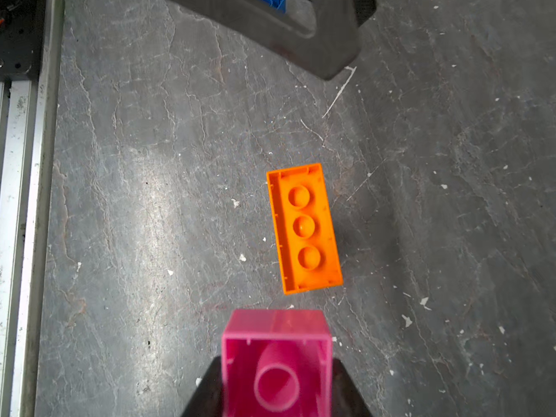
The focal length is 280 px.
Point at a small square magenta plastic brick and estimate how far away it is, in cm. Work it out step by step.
Location: (275, 344)
Edge pixels: (222, 380), (330, 381)
Size in pixels = sqrt((330 - 222)^2 + (381 - 380)^2) = 108 px
True size: about 3.1 cm
Distance from the camera = focal length * true size / size in pixels = 280 * 3.1 / 108 = 8.0 cm
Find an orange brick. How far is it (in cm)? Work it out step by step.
Location: (297, 188)
Edge pixels: (275, 233), (331, 224)
Size in pixels = sqrt((331 - 275)^2 + (233 - 224)^2) = 57 px
True size: about 3.2 cm
Distance from the camera = focal length * true size / size in pixels = 280 * 3.2 / 57 = 15.7 cm
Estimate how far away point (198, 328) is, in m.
0.267
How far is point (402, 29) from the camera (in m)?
0.323
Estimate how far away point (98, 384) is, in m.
0.259
